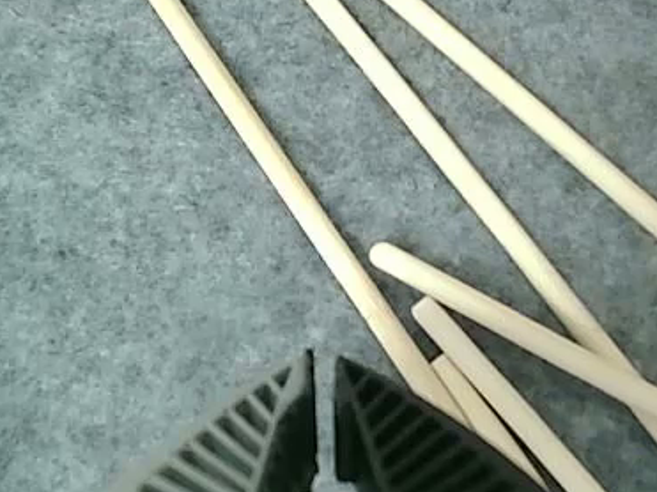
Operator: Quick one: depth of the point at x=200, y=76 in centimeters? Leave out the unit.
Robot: 18.4
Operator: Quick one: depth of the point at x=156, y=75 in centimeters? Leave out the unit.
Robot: 18.8
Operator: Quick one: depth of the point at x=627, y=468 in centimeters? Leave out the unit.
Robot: 15.8
